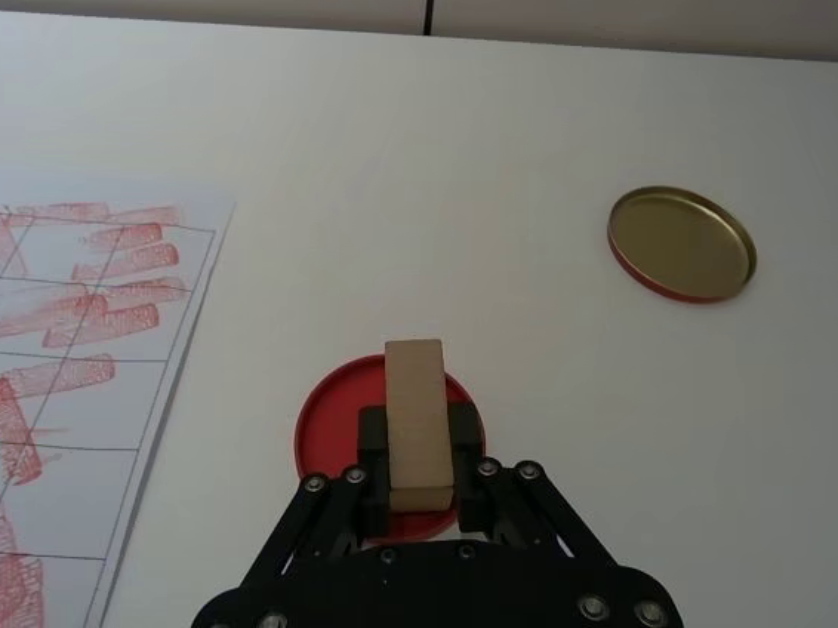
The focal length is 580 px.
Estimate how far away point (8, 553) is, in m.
0.173
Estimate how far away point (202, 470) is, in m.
0.194
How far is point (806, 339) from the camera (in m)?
0.247
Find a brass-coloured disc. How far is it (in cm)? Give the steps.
Location: (678, 243)
Edges: (611, 210), (749, 279)
Size in pixels = √((749 - 611)² + (279 - 210)²) = 154 px
Physical size ≈ 6.8 cm
Distance from the camera = focal length × physical size / size in pixels = 580 × 6.8 / 154 = 25.6 cm
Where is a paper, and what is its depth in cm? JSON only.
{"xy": [70, 279], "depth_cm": 23.1}
